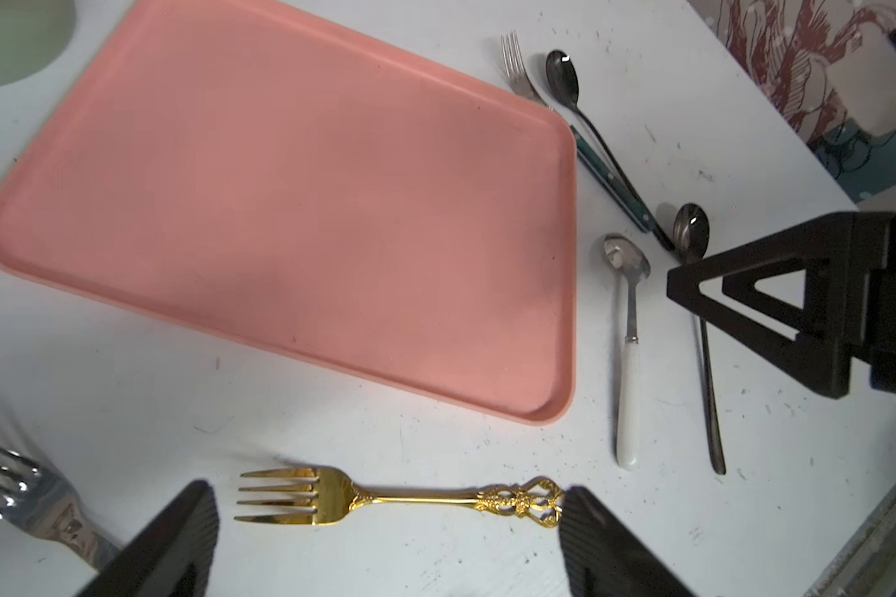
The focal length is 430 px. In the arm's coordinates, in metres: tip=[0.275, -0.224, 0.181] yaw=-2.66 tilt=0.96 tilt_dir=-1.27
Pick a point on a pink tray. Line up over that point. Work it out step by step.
Pink tray: pixel (269, 183)
Where the gripper would land: (318, 494)
Offset right in the picture ≈ -0.049 m
Offset up in the picture ≈ 0.186 m
Picture right, in the arm's axes = (cos(yaw), sin(yaw)) = (cos(-2.66), sin(-2.66)) = (-0.886, -0.463)
Picture up, in the arm's axes = (-sin(yaw), cos(yaw)) = (0.463, -0.886)
Move = offset right · picture right + offset up · picture up = -0.049 · (-0.886, -0.463) + 0.186 · (0.463, -0.886) = (0.130, -0.142) m
Goal = tip + move = (0.275, -0.224) + (0.130, -0.142) = (0.405, -0.366) m
Length of the move = √(0.130² + (-0.142)²) = 0.193 m
Already lined up (within 0.02 m)? 0.193 ≥ 0.02, so no
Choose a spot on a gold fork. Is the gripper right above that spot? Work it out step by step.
Gold fork: pixel (329, 496)
Where the gripper would land: (318, 494)
Offset right in the picture ≈ 0.006 m
Offset up in the picture ≈ -0.001 m
Picture right, in the arm's axes = (cos(yaw), sin(yaw)) = (cos(-2.66), sin(-2.66)) = (-0.886, -0.463)
Picture up, in the arm's axes = (-sin(yaw), cos(yaw)) = (0.463, -0.886)
Move = offset right · picture right + offset up · picture up = 0.006 · (-0.886, -0.463) + (-0.001) · (0.463, -0.886) = (-0.006, -0.002) m
Goal = tip + move = (0.275, -0.224) + (-0.006, -0.002) = (0.269, -0.226) m
Length of the move = √((-0.006)² + (-0.002)²) = 0.006 m
Lined up (within 0.02 m)? 0.006 < 0.02, so yes
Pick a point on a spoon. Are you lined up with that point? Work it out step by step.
Spoon: pixel (626, 258)
Where the gripper would land: (318, 494)
Offset right in the picture ≈ 0.250 m
Offset up in the picture ≈ 0.168 m
Picture right, in the arm's axes = (cos(yaw), sin(yaw)) = (cos(-2.66), sin(-2.66)) = (-0.886, -0.463)
Picture up, in the arm's axes = (-sin(yaw), cos(yaw)) = (0.463, -0.886)
Move = offset right · picture right + offset up · picture up = 0.250 · (-0.886, -0.463) + 0.168 · (0.463, -0.886) = (-0.144, -0.265) m
Goal = tip + move = (0.275, -0.224) + (-0.144, -0.265) = (0.131, -0.489) m
Length of the move = √((-0.144)² + (-0.265)²) = 0.302 m
Lined up (within 0.02 m)? 0.302 ≥ 0.02, so no
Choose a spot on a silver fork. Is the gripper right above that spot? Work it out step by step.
Silver fork: pixel (32, 491)
Where the gripper would land: (318, 494)
Offset right in the picture ≈ -0.140 m
Offset up in the picture ≈ 0.001 m
Picture right, in the arm's axes = (cos(yaw), sin(yaw)) = (cos(-2.66), sin(-2.66)) = (-0.886, -0.463)
Picture up, in the arm's axes = (-sin(yaw), cos(yaw)) = (0.463, -0.886)
Move = offset right · picture right + offset up · picture up = -0.140 · (-0.886, -0.463) + 0.001 · (0.463, -0.886) = (0.125, 0.064) m
Goal = tip + move = (0.275, -0.224) + (0.125, 0.064) = (0.400, -0.160) m
Length of the move = √(0.125² + 0.064²) = 0.140 m
Lined up (within 0.02 m)? 0.140 ≥ 0.02, so no
